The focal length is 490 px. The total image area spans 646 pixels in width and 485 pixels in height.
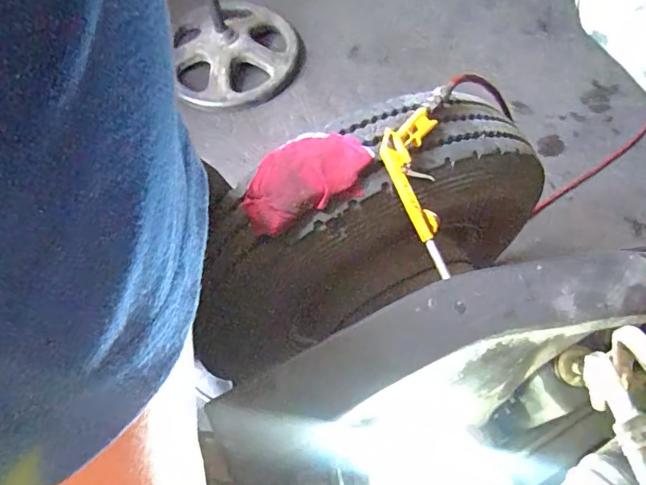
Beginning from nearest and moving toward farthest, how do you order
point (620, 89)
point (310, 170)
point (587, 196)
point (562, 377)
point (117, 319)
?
1. point (117, 319)
2. point (562, 377)
3. point (310, 170)
4. point (587, 196)
5. point (620, 89)

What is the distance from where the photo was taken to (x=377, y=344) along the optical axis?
422 millimetres

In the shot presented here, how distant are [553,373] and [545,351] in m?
0.089

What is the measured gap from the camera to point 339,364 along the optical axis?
418mm

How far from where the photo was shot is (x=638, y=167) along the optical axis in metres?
1.439

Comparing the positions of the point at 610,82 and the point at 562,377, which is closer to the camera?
the point at 562,377

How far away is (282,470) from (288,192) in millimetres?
371

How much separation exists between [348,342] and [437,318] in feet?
0.271

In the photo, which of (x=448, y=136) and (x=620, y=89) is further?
(x=620, y=89)

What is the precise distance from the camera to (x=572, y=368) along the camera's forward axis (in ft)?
1.548

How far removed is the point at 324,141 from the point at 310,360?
1.147 ft

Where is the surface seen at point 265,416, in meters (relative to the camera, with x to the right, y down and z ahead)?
(-0.046, 0.142, 0.398)

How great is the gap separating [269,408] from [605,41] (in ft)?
2.184

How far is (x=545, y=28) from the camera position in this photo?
1659mm

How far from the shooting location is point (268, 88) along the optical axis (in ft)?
5.419

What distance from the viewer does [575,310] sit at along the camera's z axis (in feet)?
1.346

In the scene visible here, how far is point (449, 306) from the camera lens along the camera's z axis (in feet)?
1.413

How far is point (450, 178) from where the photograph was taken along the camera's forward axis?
669mm

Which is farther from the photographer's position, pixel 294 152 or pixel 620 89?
pixel 620 89

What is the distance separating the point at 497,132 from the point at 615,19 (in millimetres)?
210

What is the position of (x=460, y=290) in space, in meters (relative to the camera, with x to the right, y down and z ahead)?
(0.125, 0.044, 0.434)

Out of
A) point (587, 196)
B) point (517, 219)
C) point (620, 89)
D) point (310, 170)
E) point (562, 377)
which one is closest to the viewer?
point (562, 377)

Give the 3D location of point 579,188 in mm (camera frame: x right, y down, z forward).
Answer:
(786, -165, 1446)
